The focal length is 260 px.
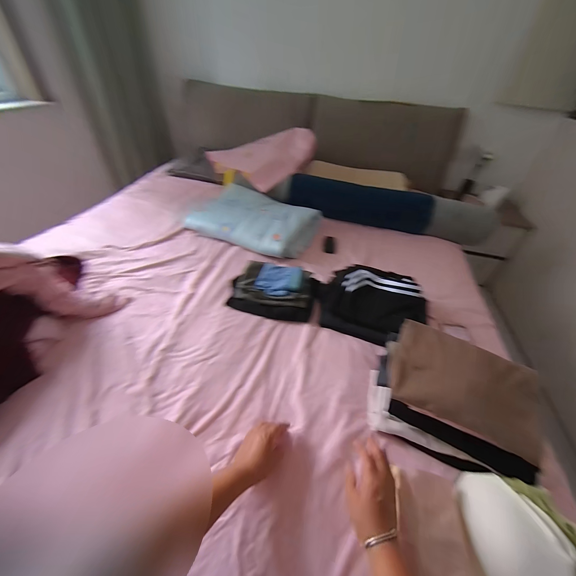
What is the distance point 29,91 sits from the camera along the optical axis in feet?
4.048

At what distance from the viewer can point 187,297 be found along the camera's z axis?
84.7 centimetres

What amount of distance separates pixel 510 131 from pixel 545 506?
2052mm

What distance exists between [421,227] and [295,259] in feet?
2.381

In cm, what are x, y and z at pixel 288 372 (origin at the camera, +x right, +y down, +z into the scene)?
(0.1, 22.4, 67.9)

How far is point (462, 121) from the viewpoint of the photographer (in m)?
1.488

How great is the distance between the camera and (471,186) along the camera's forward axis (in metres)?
1.659

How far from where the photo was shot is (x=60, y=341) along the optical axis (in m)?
0.712

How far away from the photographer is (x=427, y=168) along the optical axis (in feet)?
5.508

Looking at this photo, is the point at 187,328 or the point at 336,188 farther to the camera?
the point at 336,188

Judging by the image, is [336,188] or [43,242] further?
[336,188]

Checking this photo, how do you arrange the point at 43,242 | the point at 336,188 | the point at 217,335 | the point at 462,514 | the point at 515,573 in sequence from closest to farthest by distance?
the point at 515,573, the point at 462,514, the point at 217,335, the point at 43,242, the point at 336,188

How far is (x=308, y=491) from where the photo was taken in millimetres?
499

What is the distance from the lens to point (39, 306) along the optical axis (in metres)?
0.741

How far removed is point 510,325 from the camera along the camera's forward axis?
1.715m

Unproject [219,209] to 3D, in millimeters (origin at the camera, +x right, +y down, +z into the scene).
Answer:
(-305, -350, 1141)

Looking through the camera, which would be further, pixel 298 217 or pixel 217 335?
pixel 298 217

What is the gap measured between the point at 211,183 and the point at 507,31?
199.2 centimetres

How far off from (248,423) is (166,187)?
1353mm

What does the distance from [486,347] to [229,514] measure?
2.662 ft

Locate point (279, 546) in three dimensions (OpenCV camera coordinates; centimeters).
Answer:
(-1.5, 44.3, 44.0)

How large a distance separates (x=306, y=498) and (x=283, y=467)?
0.066 m

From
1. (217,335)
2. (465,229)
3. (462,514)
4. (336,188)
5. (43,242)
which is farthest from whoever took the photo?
(336,188)
